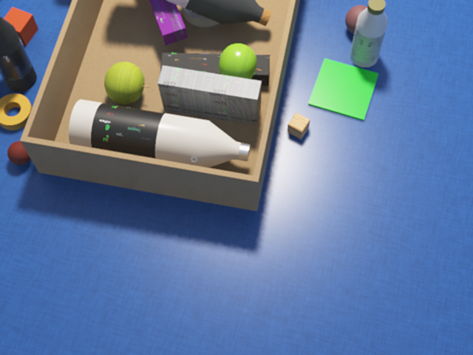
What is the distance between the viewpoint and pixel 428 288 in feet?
3.943

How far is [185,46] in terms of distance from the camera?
1417 millimetres

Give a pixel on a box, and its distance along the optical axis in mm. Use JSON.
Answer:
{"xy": [210, 95], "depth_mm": 1268}

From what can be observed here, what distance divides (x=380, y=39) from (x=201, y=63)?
33.3 cm

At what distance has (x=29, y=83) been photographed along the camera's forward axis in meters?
1.371

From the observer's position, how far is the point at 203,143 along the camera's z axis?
1.229 metres

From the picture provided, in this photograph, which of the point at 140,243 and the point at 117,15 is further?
the point at 117,15

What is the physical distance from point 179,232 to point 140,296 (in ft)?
0.421

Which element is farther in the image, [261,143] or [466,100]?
[466,100]

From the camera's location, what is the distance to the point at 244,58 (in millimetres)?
1276

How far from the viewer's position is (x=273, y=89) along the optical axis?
123.3 cm

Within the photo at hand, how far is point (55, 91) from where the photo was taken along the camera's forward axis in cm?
129.3

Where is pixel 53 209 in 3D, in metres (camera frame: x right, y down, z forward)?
(-0.321, 0.056, 1.274)

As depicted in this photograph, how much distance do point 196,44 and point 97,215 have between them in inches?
15.57

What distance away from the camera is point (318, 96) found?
1.360 metres

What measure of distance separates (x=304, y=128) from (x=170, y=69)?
0.262 meters

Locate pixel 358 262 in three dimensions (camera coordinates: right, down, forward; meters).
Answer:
(0.205, 0.143, 1.223)

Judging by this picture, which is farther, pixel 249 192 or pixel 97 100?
pixel 97 100
